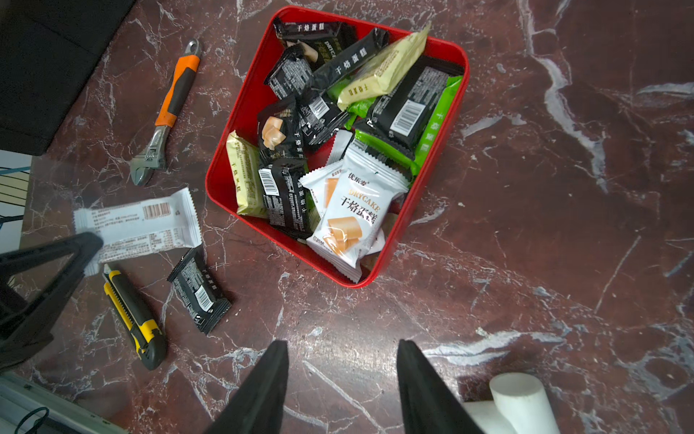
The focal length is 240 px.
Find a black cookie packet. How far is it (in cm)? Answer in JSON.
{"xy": [287, 79], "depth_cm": 24.0}
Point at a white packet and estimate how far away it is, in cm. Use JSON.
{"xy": [369, 184], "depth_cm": 18.4}
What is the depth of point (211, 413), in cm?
28.3
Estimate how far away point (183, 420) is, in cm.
29.6
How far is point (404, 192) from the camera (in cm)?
18.2
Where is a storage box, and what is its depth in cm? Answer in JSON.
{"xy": [256, 97], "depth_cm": 25.0}
